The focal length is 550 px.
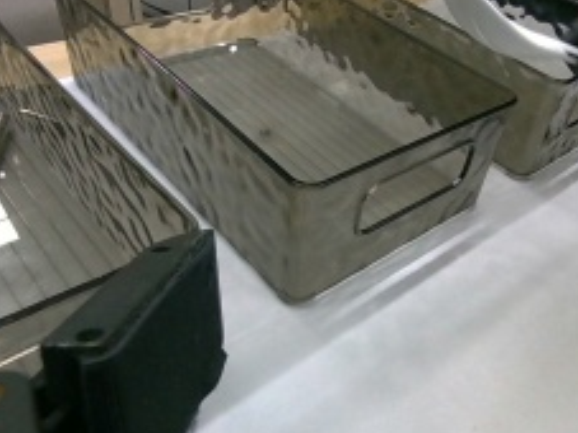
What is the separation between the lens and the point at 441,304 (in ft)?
0.908

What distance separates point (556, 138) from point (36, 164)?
322 millimetres

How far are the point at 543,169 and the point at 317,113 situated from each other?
0.554 feet

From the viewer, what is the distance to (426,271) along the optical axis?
0.294 meters

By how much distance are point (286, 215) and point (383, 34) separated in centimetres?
18.1

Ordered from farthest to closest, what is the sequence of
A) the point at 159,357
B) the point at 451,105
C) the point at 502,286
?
1. the point at 451,105
2. the point at 502,286
3. the point at 159,357

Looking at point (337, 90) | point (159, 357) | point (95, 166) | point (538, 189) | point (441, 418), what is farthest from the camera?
point (337, 90)

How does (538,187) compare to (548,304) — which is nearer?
(548,304)

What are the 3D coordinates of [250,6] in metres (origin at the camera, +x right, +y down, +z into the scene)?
(-0.029, -0.171, 0.463)

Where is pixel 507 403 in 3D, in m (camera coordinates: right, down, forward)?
(0.098, 0.084, 0.235)

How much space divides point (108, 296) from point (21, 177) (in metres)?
0.282

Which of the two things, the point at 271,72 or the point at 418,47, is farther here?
the point at 271,72

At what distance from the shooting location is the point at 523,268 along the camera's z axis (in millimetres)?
299

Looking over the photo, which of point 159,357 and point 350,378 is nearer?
point 159,357

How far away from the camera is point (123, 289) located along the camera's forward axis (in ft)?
0.260

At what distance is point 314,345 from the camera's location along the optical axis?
0.842 feet

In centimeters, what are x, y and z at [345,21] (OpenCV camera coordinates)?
(4.0, -13.6, 38.6)

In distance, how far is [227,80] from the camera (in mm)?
431

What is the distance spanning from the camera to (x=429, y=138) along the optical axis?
25.3 centimetres

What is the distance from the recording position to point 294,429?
22.6 centimetres

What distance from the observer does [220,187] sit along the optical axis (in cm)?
28.2

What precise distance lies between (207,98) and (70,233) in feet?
0.498

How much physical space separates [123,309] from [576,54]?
231 millimetres
